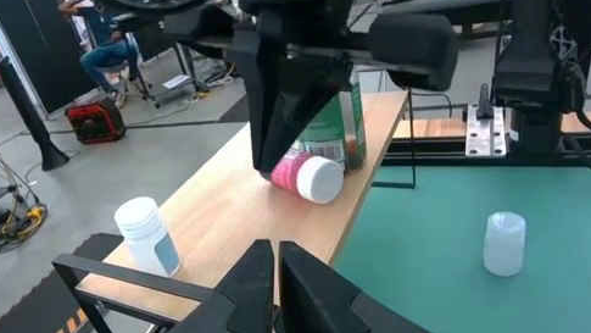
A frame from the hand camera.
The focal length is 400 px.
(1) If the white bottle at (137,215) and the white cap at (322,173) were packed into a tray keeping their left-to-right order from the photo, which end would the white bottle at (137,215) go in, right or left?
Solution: left
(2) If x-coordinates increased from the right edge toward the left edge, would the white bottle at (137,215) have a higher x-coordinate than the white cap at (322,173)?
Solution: yes
